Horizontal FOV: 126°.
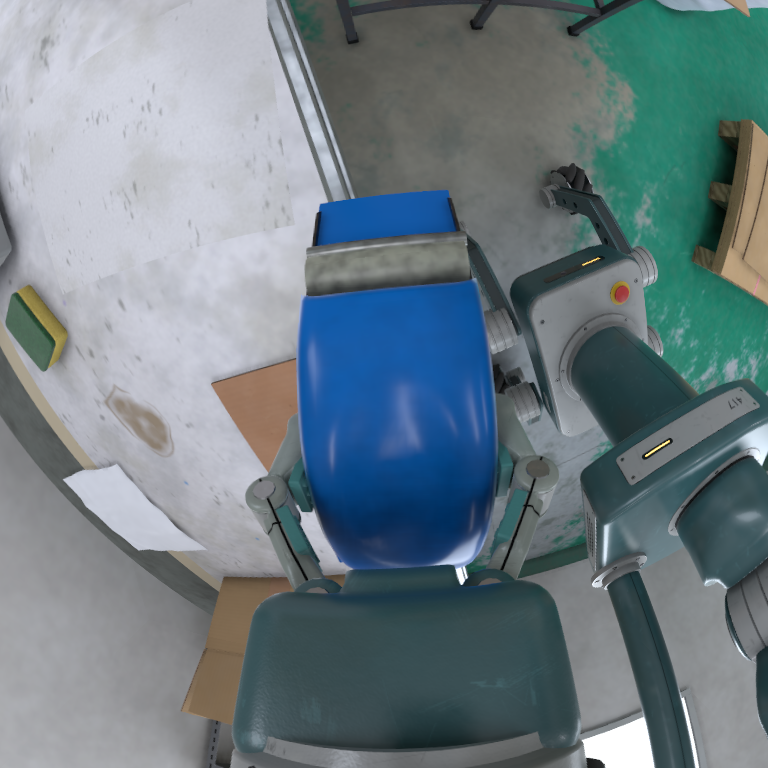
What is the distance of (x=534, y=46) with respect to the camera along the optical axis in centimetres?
57.2

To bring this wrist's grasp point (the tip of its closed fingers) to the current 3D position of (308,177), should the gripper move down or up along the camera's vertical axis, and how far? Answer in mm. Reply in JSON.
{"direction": "up", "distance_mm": 173}

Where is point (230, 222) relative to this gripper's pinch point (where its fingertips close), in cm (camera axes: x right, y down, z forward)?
(-13.1, -14.8, 12.7)

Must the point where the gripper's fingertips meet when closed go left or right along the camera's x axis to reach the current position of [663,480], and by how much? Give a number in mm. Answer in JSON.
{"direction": "right", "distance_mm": 277}

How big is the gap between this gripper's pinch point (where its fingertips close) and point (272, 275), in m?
0.213

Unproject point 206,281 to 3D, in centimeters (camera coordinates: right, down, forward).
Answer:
(-15.8, -9.1, 27.4)

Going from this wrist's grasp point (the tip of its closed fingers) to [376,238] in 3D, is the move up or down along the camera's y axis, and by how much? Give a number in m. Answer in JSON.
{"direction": "up", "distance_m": 0.067}

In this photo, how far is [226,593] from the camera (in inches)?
22.44

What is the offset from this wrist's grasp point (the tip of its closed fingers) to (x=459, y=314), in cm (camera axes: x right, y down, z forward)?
(1.6, -3.5, -2.5)

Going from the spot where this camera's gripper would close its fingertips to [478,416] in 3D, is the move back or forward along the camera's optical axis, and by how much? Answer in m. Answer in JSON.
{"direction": "back", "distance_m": 0.030}

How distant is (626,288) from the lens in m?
0.516

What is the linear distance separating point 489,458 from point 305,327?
6.4 centimetres

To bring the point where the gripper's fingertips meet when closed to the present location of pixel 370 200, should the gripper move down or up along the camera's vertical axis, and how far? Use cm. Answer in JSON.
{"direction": "up", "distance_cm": 9.2}

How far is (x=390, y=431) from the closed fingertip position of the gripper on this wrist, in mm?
26

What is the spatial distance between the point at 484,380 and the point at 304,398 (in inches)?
1.94

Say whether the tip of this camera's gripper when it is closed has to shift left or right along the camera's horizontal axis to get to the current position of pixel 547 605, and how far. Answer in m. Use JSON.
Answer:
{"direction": "right", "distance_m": 0.022}

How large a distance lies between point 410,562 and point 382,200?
139mm

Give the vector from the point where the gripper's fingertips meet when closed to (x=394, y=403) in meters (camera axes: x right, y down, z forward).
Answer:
(-0.003, -0.011, -0.026)

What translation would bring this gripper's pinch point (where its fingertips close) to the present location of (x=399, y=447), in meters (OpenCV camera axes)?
(-0.001, 0.001, -0.026)

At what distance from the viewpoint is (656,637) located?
250 millimetres
